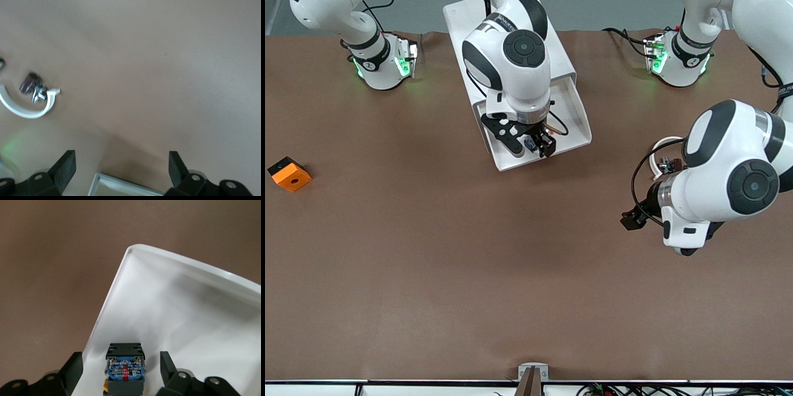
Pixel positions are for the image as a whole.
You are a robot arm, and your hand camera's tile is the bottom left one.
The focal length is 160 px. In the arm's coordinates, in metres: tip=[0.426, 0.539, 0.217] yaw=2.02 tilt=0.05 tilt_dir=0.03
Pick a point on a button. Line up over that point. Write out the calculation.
Button: pixel (124, 368)
Spot straight below the gripper: (121, 356)
Offset right in the image ≈ 0.005 m
Offset up in the image ≈ 0.002 m
Image right, in the arm's axes = (cos(yaw), sin(yaw)) = (cos(2.02), sin(2.02)) = (-0.434, 0.901)
Image up, in the arm's axes = (-sin(yaw), cos(yaw)) = (-0.901, -0.434)
Move = offset right · image right + offset up · image up = 0.005 · (-0.434, 0.901) + 0.002 · (-0.901, -0.434) = (-0.004, 0.004) m
New position = tip + move = (0.426, 0.539) + (-0.004, 0.004) = (0.422, 0.543) m
Length of the move = √((-0.004)² + 0.004²) = 0.006 m
Lined up already (within 0.02 m)? 0.006 < 0.02, so yes
